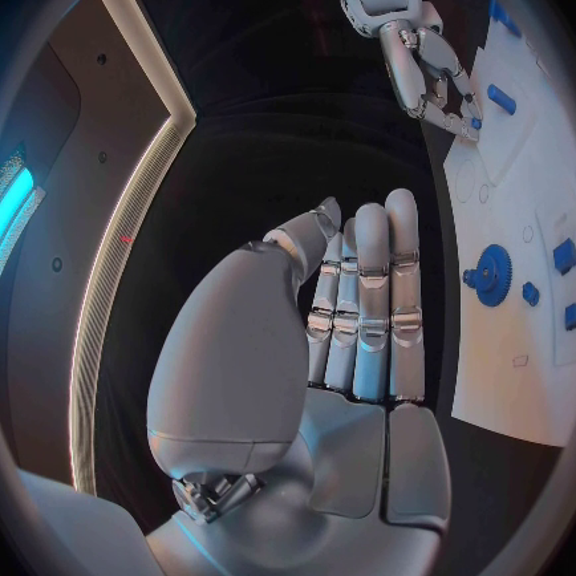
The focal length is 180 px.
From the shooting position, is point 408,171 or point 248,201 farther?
point 248,201

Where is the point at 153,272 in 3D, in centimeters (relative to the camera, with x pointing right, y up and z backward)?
(-79.8, 6.7, -89.4)

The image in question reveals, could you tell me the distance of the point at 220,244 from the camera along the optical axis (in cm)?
77.0

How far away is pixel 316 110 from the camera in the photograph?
0.869m

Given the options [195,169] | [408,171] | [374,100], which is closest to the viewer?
[408,171]

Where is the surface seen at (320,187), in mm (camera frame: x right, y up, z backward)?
(134, 331, -694)

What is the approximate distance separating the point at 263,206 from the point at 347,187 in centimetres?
36.0

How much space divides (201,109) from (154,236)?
1.316m

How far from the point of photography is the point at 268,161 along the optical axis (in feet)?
2.752

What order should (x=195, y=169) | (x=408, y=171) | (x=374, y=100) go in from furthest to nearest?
(x=195, y=169) > (x=374, y=100) > (x=408, y=171)

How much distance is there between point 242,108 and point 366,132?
1.068 m

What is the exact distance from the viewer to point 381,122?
0.706 meters

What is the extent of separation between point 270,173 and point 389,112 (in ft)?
2.407

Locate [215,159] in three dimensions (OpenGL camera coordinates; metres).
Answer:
(-0.479, 0.672, -1.016)

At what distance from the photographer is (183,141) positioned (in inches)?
54.72

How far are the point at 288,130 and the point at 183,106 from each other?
4.589 ft

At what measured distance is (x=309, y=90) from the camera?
93.9 centimetres

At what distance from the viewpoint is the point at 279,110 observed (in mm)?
982

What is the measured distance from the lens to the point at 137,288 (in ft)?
2.984

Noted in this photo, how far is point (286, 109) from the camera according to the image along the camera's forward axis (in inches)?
38.01

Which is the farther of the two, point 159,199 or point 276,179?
point 159,199

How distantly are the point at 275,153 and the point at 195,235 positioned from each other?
54.0cm

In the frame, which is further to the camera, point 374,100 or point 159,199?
point 159,199
